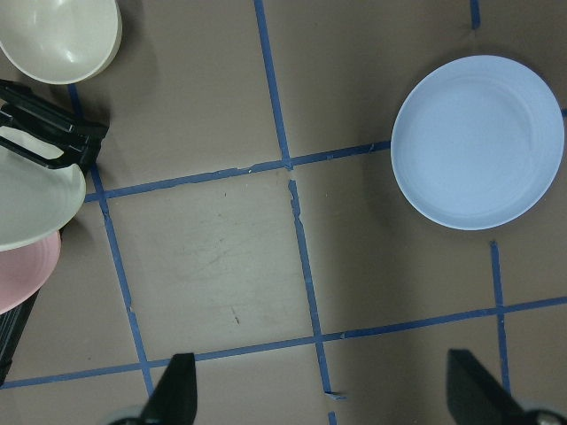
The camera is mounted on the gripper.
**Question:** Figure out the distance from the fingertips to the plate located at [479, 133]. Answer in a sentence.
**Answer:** The separation between the fingertips and the plate located at [479, 133] measures 42.5 cm.

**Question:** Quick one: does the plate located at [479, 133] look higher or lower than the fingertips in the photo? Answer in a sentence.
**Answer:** In the photo, the plate located at [479, 133] appears higher than the fingertips.

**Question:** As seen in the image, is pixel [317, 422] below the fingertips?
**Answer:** Yes.

